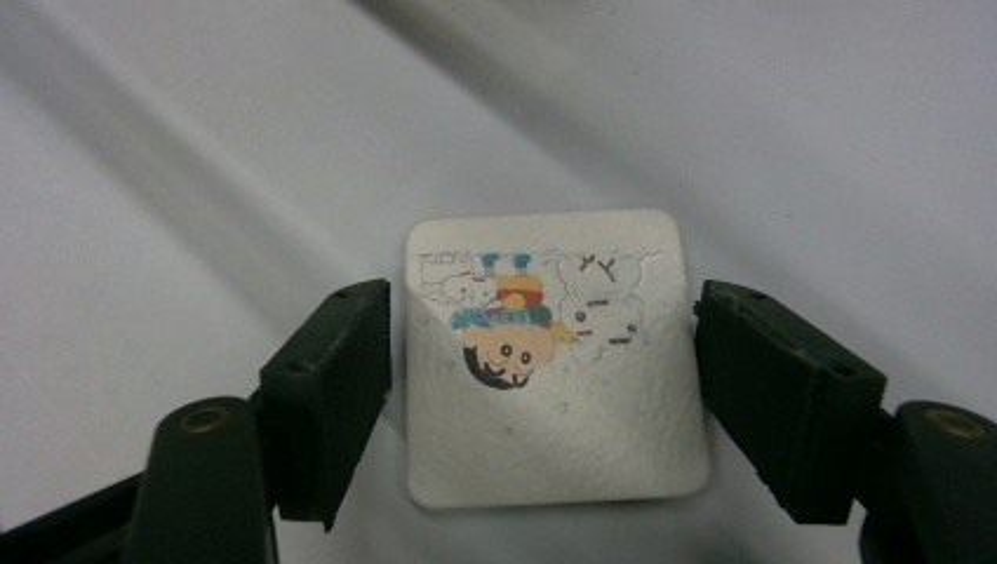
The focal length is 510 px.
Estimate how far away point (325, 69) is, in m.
0.123
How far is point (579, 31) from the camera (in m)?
0.123
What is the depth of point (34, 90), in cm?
12.4
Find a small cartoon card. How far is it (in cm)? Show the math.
Pixel: (556, 407)
Opposite edges: (406, 365), (693, 352)
Apparent size = √((693 − 406)² + (365 − 352)²) = 287 px
Physical size ≈ 5.3 cm
Distance from the camera = focal length × physical size ÷ apparent size = 510 × 5.3 ÷ 287 = 9.4 cm
